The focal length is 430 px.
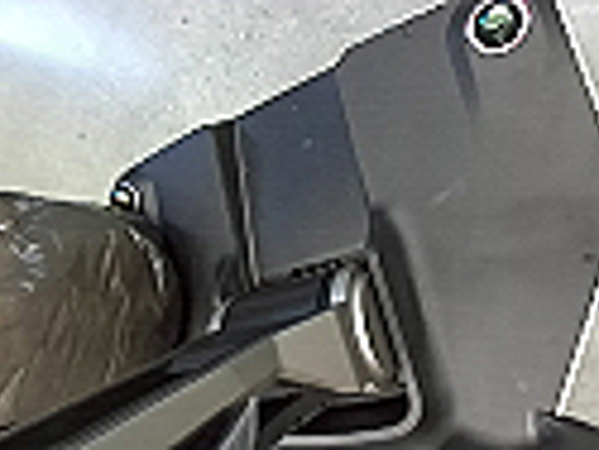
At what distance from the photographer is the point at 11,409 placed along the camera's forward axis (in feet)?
1.359

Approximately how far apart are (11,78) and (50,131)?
0.237m

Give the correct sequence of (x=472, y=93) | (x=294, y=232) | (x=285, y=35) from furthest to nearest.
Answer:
(x=285, y=35), (x=294, y=232), (x=472, y=93)

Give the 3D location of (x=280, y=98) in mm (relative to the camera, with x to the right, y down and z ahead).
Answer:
(-24, -167, 574)

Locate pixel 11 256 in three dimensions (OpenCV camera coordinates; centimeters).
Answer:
(-26.3, 2.9, 42.0)

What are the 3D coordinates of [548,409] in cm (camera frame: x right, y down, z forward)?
(21.1, 15.7, 35.1)

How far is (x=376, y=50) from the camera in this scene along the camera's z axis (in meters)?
0.456

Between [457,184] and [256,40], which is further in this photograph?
[256,40]

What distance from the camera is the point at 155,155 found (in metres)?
0.645

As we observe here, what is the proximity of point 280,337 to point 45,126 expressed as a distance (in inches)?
44.25

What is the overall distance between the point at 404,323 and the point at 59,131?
1.058 meters

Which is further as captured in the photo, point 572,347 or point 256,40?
point 256,40

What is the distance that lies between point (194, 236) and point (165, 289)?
0.083 metres

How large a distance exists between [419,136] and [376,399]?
27.0 cm

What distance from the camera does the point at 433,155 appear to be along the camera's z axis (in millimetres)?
423

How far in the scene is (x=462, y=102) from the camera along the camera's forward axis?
410 millimetres

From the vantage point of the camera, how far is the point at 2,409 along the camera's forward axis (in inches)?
16.09

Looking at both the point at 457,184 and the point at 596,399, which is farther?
the point at 596,399

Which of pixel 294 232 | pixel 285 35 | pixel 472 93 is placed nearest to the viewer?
pixel 472 93

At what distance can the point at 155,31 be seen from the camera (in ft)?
3.198

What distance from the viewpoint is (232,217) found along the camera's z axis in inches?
22.81

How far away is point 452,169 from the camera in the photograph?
41.3cm

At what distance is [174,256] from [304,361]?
0.347 m
